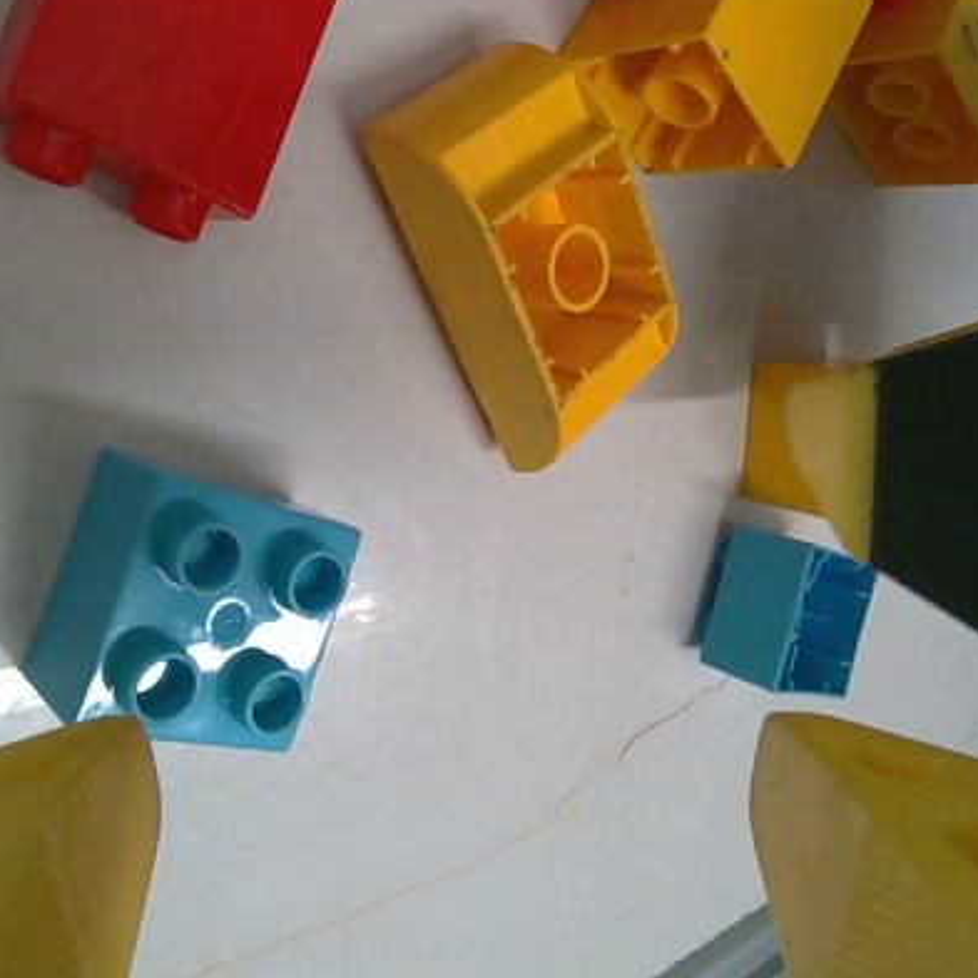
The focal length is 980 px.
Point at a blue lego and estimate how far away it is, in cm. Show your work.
Pixel: (192, 635)
Edges: (57, 575), (322, 661)
Apparent size = sqrt((322 - 57)**2 + (661 - 575)**2) = 279 px
Physical size ~ 3.6 cm
Depth = focal length * physical size / apparent size = 980 * 3.6 / 279 = 12.6 cm
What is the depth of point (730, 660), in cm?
20.9
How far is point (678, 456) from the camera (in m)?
0.206
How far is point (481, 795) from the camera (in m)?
0.184
